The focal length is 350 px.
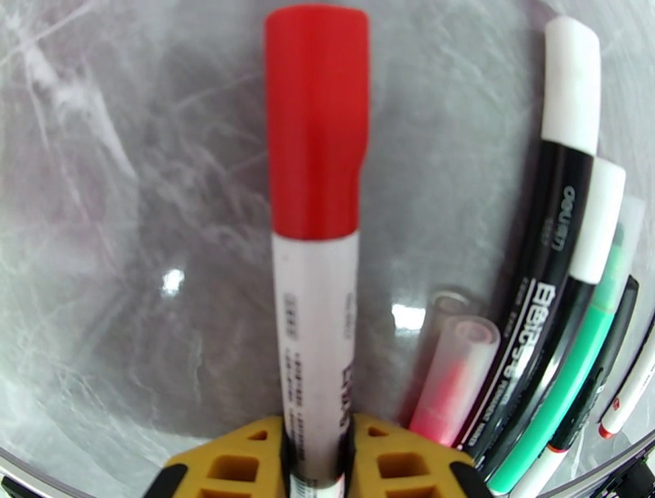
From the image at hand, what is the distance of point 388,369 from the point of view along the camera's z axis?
0.087 metres

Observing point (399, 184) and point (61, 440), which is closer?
point (399, 184)

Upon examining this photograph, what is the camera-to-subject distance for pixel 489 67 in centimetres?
6.0

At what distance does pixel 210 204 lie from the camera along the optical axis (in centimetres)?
6.6

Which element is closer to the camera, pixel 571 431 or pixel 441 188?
pixel 441 188

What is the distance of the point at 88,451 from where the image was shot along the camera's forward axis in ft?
0.310

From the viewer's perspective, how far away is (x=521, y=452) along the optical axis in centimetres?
9.8

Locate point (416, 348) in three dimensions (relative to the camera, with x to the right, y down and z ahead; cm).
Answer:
(2.5, 2.3, 8.5)

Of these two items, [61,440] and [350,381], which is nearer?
[350,381]

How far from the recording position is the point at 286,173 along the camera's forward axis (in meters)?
0.052

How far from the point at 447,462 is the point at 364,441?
21 millimetres

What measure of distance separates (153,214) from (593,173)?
0.336ft

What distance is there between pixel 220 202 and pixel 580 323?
9.8 cm

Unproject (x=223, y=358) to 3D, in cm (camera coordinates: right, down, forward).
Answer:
(-2.4, 2.5, 8.0)

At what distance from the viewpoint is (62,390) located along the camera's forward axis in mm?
82

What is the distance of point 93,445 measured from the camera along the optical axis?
3.66 inches

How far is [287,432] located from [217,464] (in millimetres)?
20

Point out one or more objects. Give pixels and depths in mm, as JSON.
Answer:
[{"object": "red-capped pen", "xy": [315, 344], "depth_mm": 62}, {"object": "pink pen", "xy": [450, 377], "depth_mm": 77}, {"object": "green pen", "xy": [589, 344], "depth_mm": 79}]
